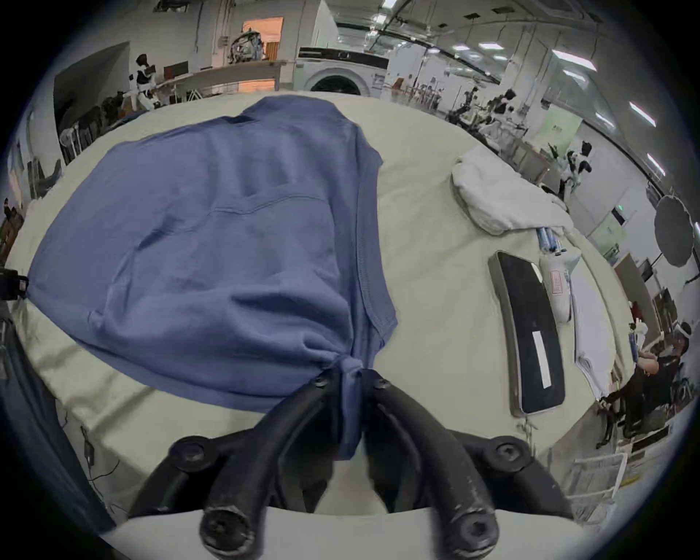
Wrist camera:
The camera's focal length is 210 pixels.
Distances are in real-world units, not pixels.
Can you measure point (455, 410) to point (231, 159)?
345 millimetres
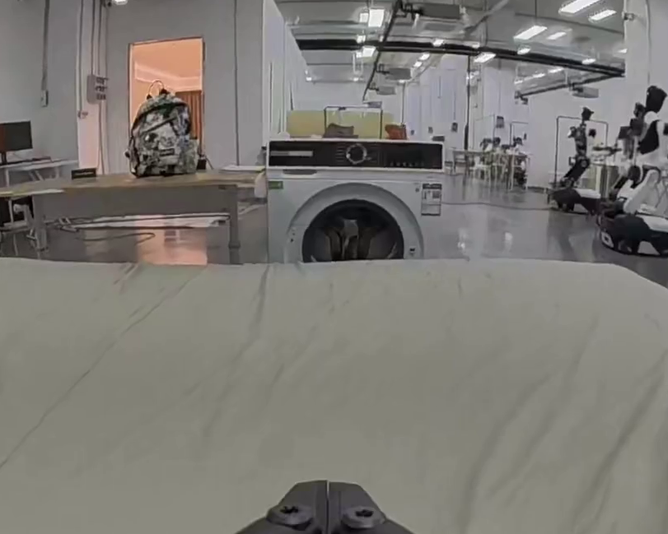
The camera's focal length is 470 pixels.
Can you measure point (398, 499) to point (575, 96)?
7946 millimetres
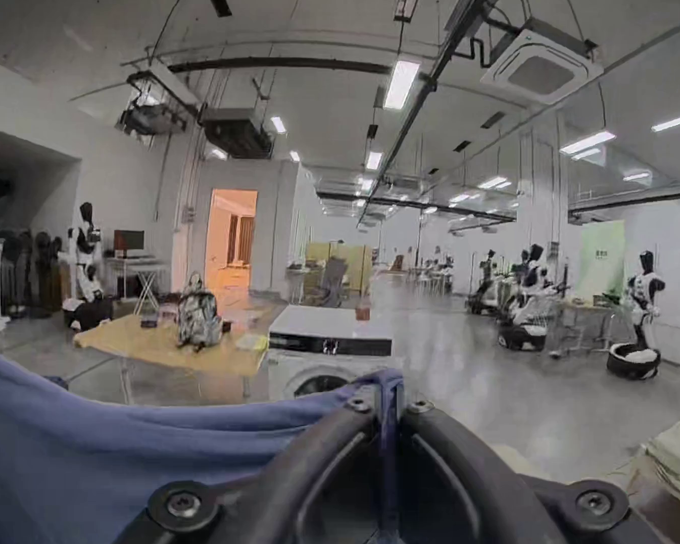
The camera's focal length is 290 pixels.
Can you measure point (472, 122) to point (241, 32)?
6216 millimetres
